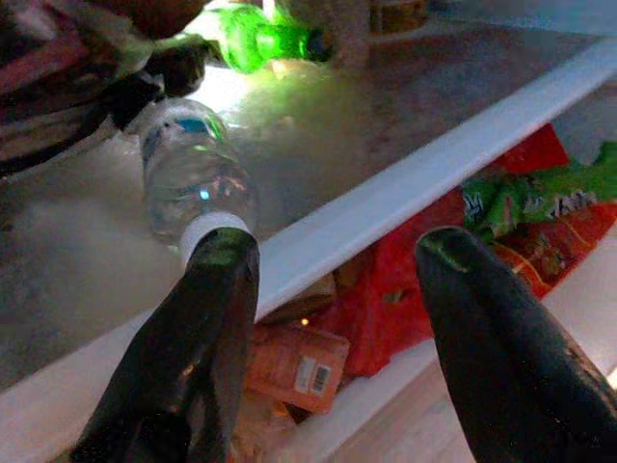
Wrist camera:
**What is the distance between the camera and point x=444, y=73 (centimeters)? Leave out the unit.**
34.4

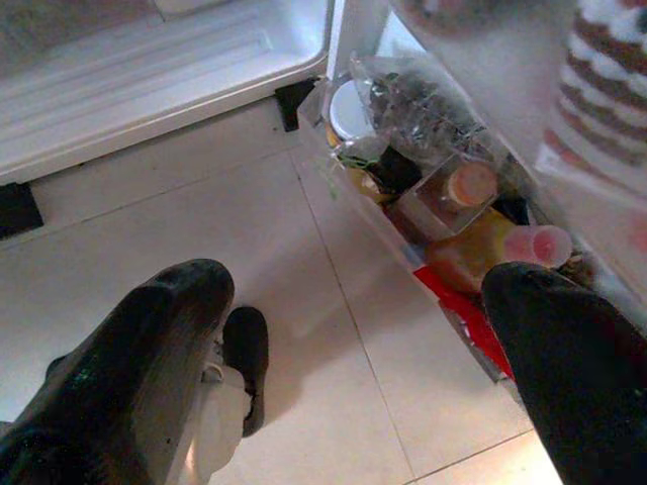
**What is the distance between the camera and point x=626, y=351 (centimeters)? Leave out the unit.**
6.2

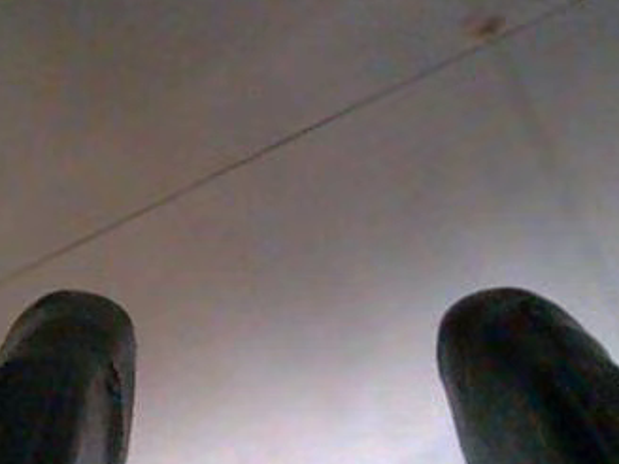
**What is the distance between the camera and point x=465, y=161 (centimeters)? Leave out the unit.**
64.3

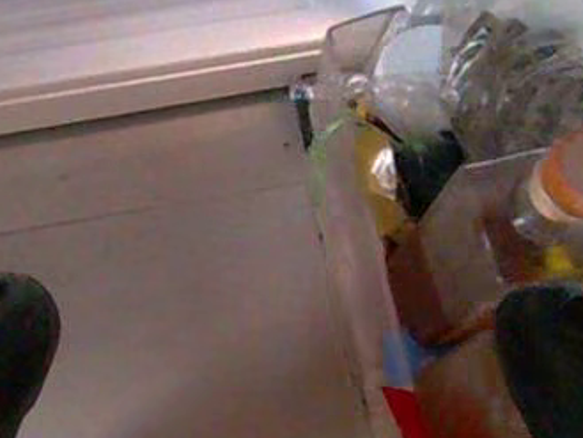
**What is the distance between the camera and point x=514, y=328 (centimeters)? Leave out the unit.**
10.2

